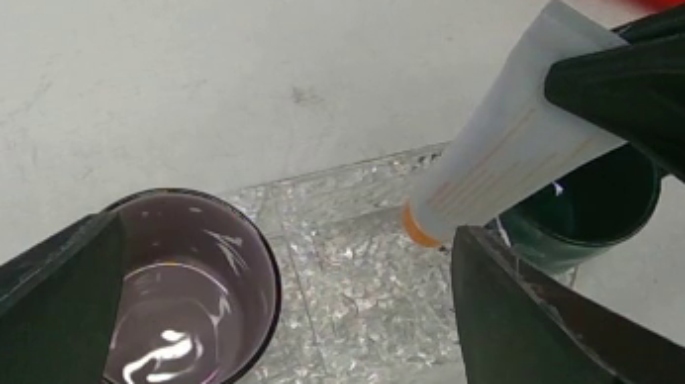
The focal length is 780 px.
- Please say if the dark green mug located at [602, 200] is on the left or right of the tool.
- right
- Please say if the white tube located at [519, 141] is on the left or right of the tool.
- right
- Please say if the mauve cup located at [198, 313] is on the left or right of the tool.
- left
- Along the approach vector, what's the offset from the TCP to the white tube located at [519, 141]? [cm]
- ~8.2 centimeters
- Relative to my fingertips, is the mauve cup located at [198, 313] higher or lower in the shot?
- lower
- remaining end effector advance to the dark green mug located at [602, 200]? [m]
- ~0.164 meters
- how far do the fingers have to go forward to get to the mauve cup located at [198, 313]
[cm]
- ~10.1 centimeters
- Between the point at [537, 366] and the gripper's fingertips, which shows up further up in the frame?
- the gripper's fingertips
